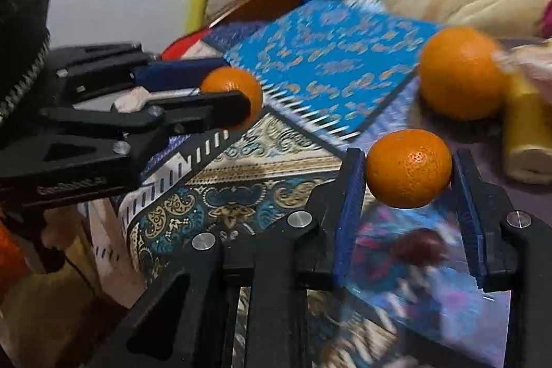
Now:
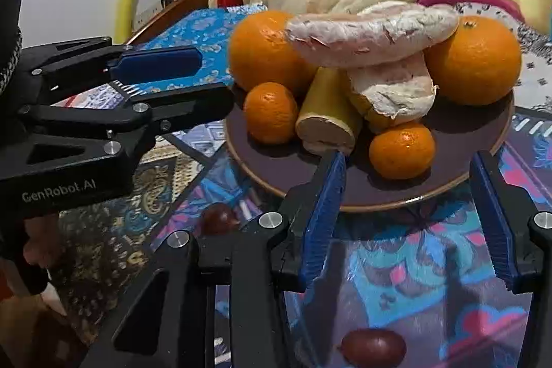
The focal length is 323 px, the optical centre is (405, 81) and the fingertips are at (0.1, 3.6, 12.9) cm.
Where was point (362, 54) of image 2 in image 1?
out of view
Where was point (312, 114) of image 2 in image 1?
[536, 146]
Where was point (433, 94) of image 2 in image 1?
out of view
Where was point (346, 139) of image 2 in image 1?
out of view
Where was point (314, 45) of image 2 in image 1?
out of view
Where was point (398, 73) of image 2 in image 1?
out of view
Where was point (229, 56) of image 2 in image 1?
[424, 74]
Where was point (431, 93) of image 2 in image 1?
out of view
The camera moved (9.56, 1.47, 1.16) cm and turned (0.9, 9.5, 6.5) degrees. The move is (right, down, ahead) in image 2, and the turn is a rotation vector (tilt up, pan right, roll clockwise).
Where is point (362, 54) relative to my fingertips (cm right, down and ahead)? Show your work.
In image 1: out of view, so can't triangulate
Estimated depth ≈ 15.1 cm
Right of the camera = (x - centre x) * depth / focal length = (362 - 405) * 15.1 / 323 = -2.0 cm
Down from the camera = (y - centre y) * depth / focal length = (54 - 81) * 15.1 / 323 = -1.3 cm
Offset = (right, down, depth) - fingertips = (-2.0, -1.3, 15.1) - (0.1, 3.6, 12.9) = (-2.1, -4.9, 2.2) cm
Is that point where the fingertips would close? no
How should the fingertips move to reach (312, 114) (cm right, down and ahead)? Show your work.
In image 1: (536, 146)
Lens distortion: small
Without the rotation = (536, 146) rotated by (-0.9, -9.5, -6.5) degrees = (484, 136)
Shift in x = 484 - 312 = 172 px
Pixels from centre = 484 - 405 = 79 px
Depth = (focal length * move right - pixels from centre * move ahead) / shift = (323 * 9.56 - 79 * 1.16) / 172 = (3087.88 - 91.64) / 172 = 2996.24 / 172 = 17.4 cm
Right of the camera = (x - centre x) * depth / focal length = (312 - 405) * 17.4 / 323 = -5.0 cm
Down from the camera = (y - centre y) * depth / focal length = (114 - 81) * 17.4 / 323 = 1.8 cm
Offset = (right, down, depth) - fingertips = (-5.0, 1.8, 17.4) - (0.1, 3.6, 12.9) = (-5.1, -1.8, 4.5) cm
Is that point where the fingertips would close? no
